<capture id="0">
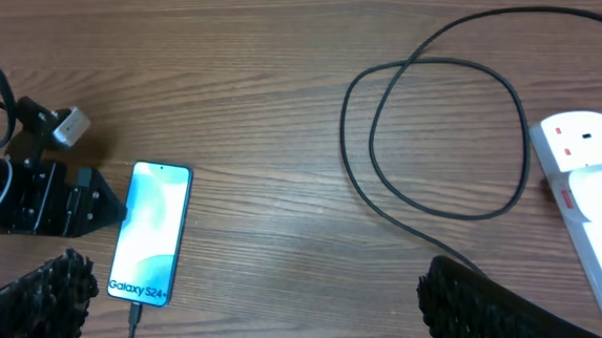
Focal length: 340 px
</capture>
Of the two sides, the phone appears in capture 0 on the left.
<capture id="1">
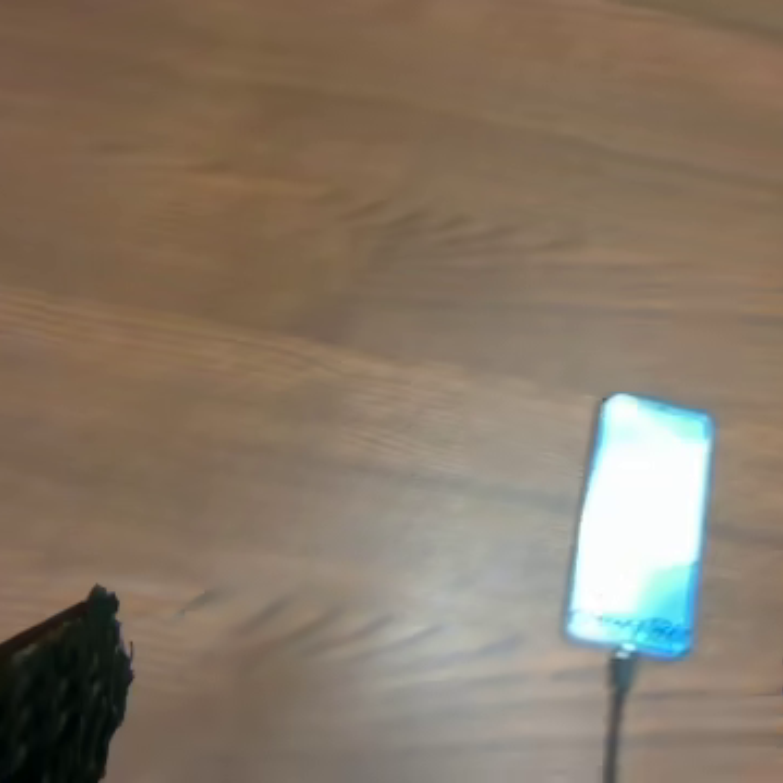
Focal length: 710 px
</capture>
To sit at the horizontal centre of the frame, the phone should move left.
